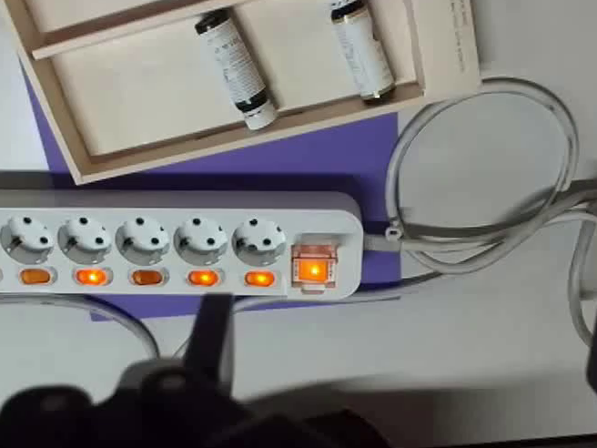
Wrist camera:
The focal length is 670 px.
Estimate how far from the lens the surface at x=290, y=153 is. The surface at x=290, y=153 sits about 49.2 centimetres away.
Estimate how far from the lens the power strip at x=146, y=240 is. The power strip at x=146, y=240 sits about 49.6 centimetres away.
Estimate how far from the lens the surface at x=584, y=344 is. The surface at x=584, y=344 sits about 56.7 centimetres away.
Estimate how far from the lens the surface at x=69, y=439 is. The surface at x=69, y=439 sits about 9.8 centimetres away.
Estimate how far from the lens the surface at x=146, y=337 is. The surface at x=146, y=337 sits about 55.8 centimetres away.
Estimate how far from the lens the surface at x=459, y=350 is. The surface at x=459, y=350 sits about 56.9 centimetres away.
